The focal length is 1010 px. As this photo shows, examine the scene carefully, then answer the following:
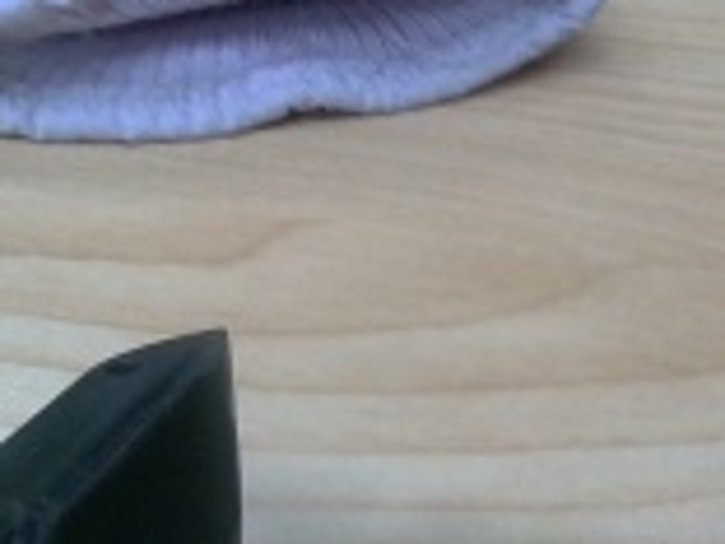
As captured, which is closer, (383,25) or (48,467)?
(48,467)

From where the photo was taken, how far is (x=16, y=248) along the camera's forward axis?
0.573ft

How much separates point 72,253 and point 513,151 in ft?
0.255

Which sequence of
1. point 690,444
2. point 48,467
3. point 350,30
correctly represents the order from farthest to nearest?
point 350,30 → point 690,444 → point 48,467

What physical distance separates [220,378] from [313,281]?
0.232ft

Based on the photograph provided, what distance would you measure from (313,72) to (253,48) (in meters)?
0.011

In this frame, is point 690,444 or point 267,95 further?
point 267,95

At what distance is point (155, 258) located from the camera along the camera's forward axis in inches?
6.77

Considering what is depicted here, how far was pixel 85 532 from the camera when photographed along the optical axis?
72mm

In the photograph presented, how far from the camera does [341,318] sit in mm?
160

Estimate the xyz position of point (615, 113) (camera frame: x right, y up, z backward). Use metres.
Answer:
(0.050, 0.031, -0.194)

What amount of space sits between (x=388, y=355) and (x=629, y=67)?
0.296ft

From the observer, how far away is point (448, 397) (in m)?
0.147

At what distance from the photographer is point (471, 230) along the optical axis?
17.2 centimetres

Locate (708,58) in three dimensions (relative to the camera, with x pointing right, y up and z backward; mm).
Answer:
(73, 45, -207)

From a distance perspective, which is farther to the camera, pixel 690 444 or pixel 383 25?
pixel 383 25

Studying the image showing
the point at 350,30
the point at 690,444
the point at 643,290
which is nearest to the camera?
the point at 690,444

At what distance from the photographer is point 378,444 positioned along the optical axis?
0.142m

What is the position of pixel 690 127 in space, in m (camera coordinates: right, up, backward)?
(0.063, 0.028, -0.190)

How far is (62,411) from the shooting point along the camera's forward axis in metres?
0.085

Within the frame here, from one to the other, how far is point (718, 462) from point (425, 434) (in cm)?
4.2

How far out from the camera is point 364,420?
0.146 metres

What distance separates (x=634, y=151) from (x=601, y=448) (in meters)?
0.069
